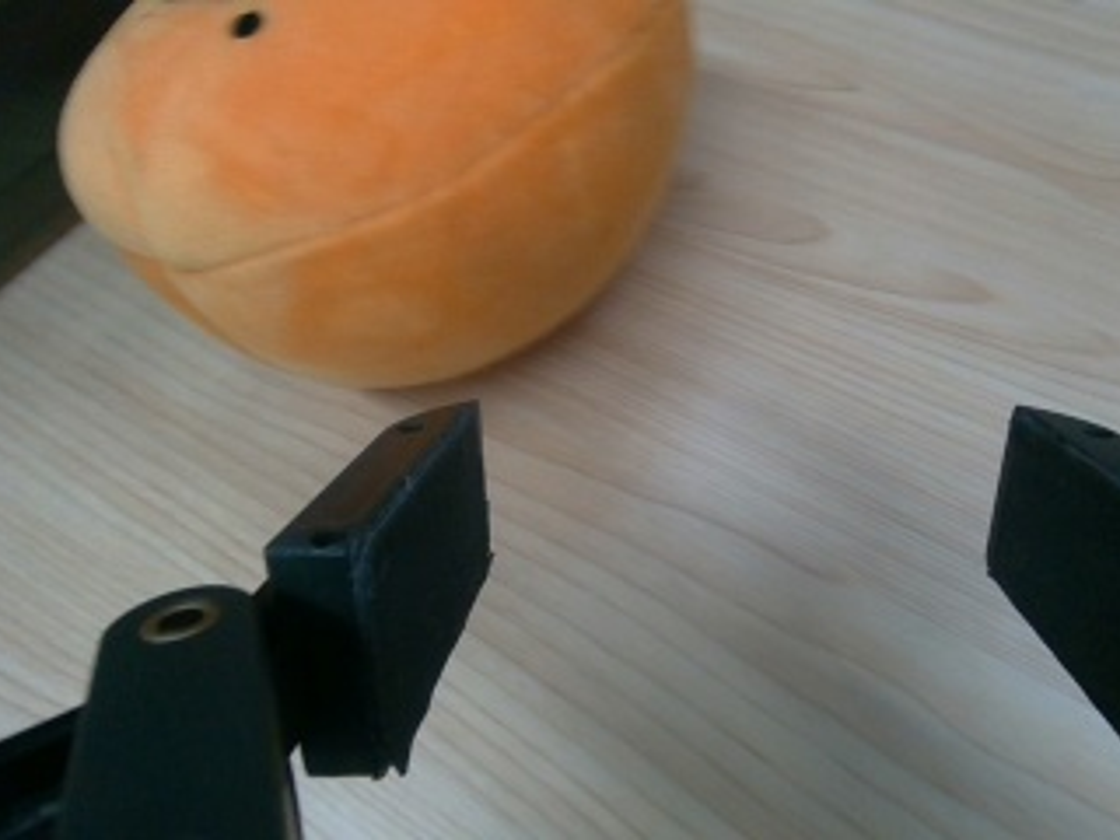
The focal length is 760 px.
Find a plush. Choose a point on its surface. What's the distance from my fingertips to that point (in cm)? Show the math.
Where the fingertips would meet: at (723, 463), depth ≈ 11.2 cm
Plush: at (369, 169), depth ≈ 14.6 cm
Forward = object depth − fingertip depth = 14.6 − 11.2 = 3.4 cm
Right of the fingertips ≈ -6.5 cm
Down from the fingertips ≈ -5.4 cm
Distance = √(forward² + right² + down²) = √(3.4² + (-6.5)² + (-5.4)²) = 9.1 cm
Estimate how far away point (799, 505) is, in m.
0.187
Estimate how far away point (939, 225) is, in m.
0.226
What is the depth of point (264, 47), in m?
0.146
